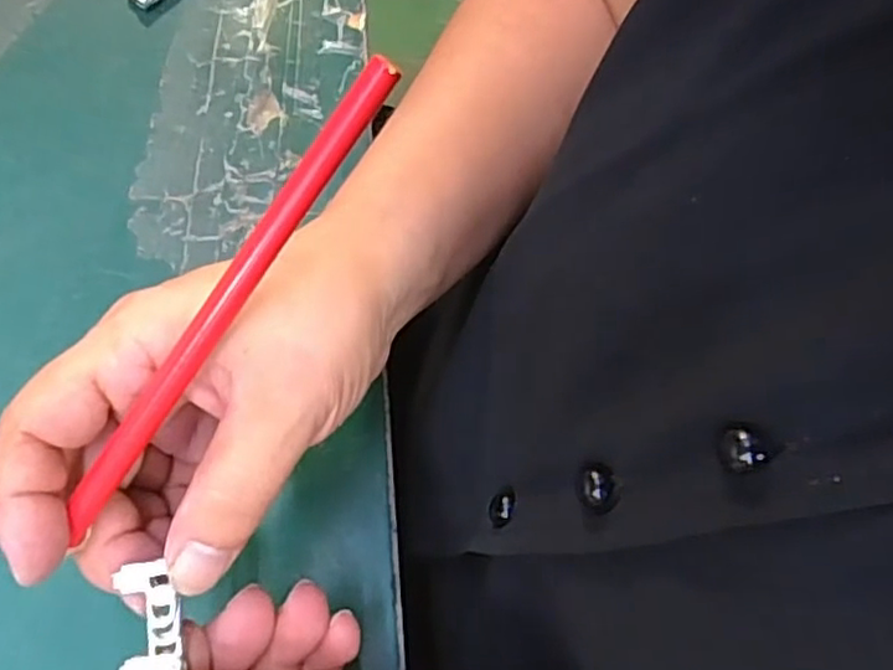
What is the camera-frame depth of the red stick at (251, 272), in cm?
19.0
